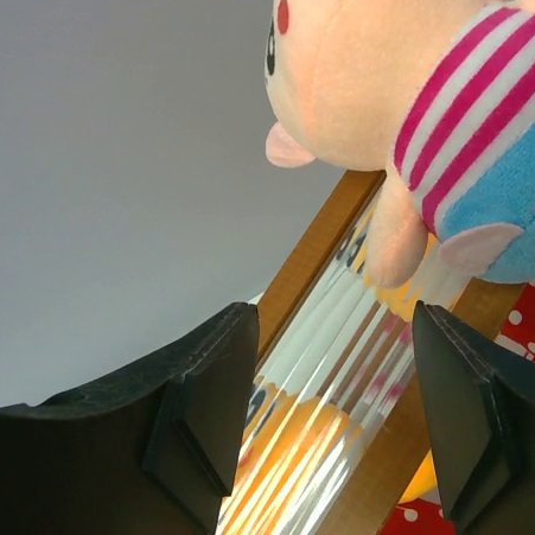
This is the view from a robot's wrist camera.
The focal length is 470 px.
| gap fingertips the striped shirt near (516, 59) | 9.6 cm |
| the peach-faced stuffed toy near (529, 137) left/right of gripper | right |
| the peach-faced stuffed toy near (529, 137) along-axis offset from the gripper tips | 3.5 cm |
